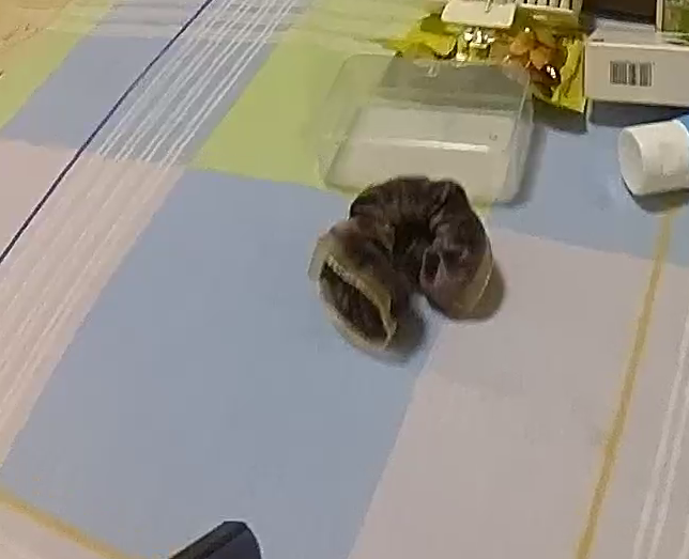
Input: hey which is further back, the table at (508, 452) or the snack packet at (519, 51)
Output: snack packet
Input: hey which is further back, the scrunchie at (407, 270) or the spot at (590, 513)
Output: scrunchie at (407, 270)
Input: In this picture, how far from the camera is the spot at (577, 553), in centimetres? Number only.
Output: 23.1
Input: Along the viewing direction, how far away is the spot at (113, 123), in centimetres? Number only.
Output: 41.7
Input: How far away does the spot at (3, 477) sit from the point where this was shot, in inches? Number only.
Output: 11.6
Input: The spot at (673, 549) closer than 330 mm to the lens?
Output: Yes
